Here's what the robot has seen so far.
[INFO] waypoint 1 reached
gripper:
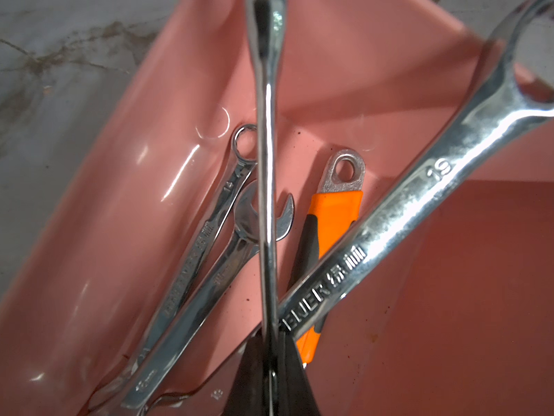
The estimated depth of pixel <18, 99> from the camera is 13.0 centimetres.
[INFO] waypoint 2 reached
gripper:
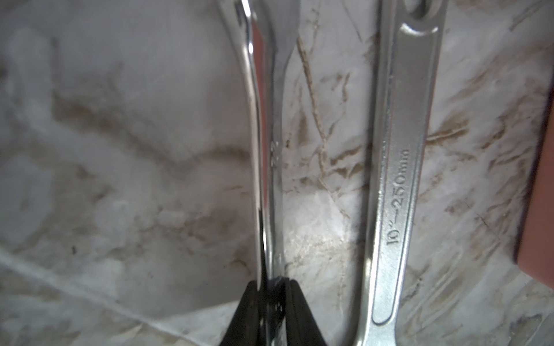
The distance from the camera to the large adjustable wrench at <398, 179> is 9.0 centimetres.
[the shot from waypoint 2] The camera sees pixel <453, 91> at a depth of 9.5 centimetres.
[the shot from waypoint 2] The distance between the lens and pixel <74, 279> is 7.8 centimetres.
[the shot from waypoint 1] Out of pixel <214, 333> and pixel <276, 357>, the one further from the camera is pixel <214, 333>.
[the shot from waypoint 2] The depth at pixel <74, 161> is 6.9 centimetres.
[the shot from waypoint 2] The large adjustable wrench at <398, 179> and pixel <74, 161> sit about 13.0 centimetres from each other.
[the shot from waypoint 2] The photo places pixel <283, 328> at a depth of 8.6 centimetres.
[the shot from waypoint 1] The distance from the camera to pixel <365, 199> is 14.4 centimetres.
